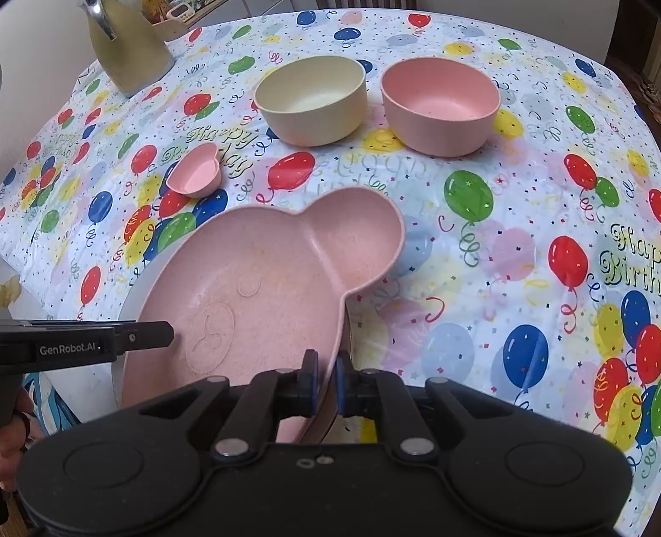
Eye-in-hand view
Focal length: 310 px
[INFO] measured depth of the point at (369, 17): 420 mm
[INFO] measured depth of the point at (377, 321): 221 mm
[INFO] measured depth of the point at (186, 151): 353 mm
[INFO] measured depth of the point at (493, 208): 238 mm
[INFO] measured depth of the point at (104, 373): 246 mm
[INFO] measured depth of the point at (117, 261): 304 mm
